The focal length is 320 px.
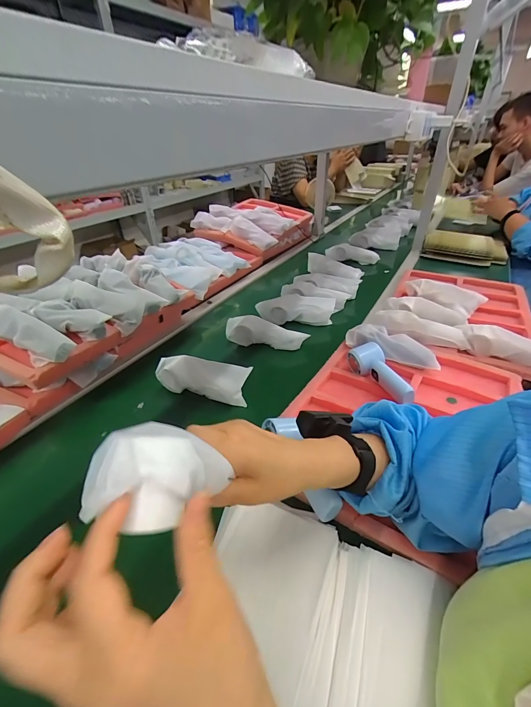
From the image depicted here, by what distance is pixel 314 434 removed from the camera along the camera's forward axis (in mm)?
364

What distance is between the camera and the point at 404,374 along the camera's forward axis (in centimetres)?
62.1

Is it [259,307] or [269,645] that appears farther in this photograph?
[259,307]

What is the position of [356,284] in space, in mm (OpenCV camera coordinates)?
(264, -199, 914)

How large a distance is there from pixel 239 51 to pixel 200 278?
0.547 meters

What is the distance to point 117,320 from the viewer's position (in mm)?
656

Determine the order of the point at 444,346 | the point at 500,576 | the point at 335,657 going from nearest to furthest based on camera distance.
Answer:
the point at 500,576
the point at 335,657
the point at 444,346

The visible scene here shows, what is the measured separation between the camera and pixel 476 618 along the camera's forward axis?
0.752 feet

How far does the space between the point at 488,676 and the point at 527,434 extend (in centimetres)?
16.3

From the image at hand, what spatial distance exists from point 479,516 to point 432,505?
0.043 metres

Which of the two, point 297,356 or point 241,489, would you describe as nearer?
point 241,489

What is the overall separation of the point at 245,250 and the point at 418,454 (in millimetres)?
1019

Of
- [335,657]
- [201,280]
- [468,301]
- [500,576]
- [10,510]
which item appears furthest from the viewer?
[201,280]

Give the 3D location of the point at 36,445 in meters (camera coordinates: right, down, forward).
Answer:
(-0.390, 0.157, 0.543)

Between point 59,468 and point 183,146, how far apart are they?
534mm

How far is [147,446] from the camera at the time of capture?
0.630 feet

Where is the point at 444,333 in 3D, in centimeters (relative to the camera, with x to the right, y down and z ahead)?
(39.2, -4.2, 68.8)

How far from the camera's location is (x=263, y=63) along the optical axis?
51.4cm

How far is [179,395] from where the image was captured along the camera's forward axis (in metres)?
0.630

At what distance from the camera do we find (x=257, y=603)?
317 millimetres

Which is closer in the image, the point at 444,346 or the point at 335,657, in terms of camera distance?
the point at 335,657

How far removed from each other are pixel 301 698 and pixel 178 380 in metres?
0.466

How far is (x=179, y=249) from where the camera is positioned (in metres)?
1.005
